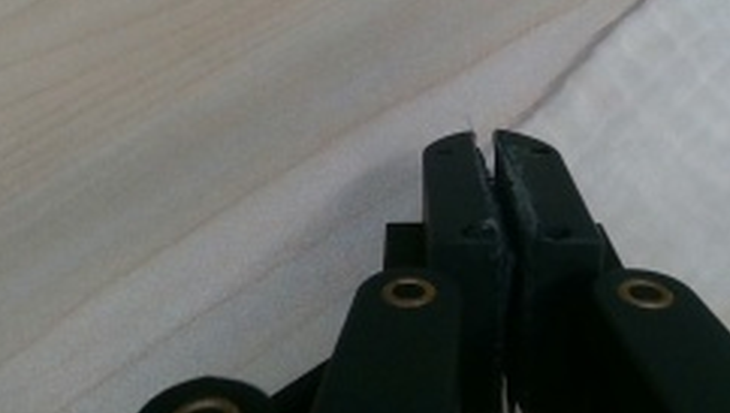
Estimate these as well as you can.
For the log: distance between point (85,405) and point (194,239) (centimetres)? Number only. 3.0
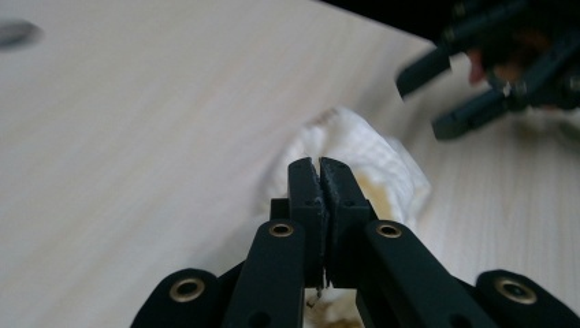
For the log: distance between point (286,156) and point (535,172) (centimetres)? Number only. 21.5
